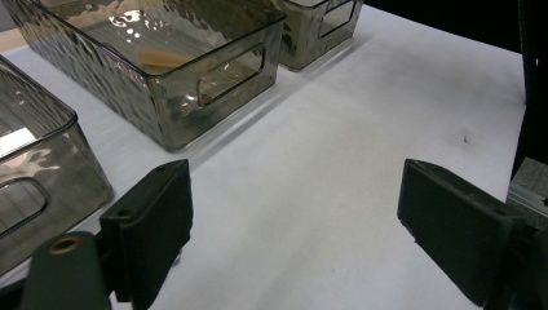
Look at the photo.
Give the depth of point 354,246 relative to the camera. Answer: It's 0.200 metres away.
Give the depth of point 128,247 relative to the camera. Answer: It's 0.062 metres away.
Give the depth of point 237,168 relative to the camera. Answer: It's 0.236 metres away.
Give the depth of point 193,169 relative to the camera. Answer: It's 0.231 metres away.
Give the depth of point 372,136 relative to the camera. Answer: It's 0.278 metres away.
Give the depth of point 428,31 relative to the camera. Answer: It's 0.461 metres away.
